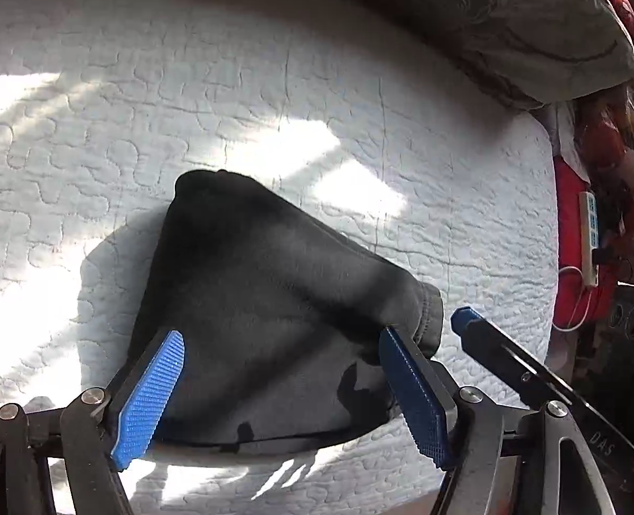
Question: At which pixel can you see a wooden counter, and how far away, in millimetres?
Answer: This photo doesn't show any wooden counter.

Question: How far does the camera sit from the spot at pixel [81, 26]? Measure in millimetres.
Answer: Roughly 186 millimeters.

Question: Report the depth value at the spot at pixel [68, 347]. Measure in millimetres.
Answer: Roughly 194 millimeters.

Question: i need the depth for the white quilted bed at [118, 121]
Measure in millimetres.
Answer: Roughly 216 millimeters.

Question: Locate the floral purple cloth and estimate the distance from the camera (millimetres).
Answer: I'd need a view that shows the floral purple cloth, and this one doesn't.

